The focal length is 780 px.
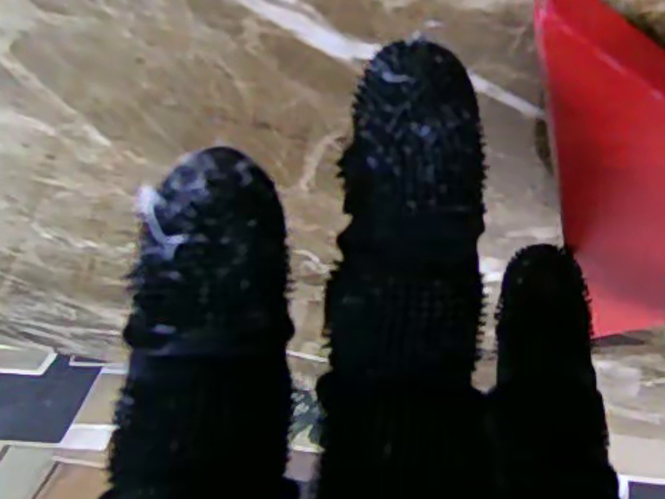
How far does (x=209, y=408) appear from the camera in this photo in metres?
0.094

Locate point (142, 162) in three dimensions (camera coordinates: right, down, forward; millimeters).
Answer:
(-47, -23, 217)

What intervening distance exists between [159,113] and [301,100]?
0.039m

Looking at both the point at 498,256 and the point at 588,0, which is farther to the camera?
the point at 498,256

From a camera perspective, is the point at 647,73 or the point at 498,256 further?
the point at 498,256

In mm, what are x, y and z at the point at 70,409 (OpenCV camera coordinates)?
(-125, 79, 436)

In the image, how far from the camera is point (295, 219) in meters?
0.221

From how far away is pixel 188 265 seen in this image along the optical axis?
0.094m

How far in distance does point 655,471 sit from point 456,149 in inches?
11.12

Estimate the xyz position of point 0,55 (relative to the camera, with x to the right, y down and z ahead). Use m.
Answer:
(-0.069, -0.042, 0.184)

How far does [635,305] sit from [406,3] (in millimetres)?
93

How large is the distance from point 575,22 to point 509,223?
8.3 centimetres

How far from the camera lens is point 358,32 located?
0.461ft

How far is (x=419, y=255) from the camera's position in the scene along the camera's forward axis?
0.089 meters

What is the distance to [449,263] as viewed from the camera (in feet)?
0.295

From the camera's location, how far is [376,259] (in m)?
0.091

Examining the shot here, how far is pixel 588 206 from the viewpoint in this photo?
14.6 cm

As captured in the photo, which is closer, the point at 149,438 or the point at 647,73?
the point at 149,438

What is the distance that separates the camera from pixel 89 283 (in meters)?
0.341

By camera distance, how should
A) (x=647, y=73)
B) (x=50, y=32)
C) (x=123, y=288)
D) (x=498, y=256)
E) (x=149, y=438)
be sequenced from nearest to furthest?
(x=149, y=438), (x=647, y=73), (x=50, y=32), (x=498, y=256), (x=123, y=288)

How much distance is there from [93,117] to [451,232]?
0.133m

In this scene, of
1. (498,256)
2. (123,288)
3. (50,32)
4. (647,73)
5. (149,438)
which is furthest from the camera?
(123,288)

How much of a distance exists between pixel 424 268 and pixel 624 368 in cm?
19.7
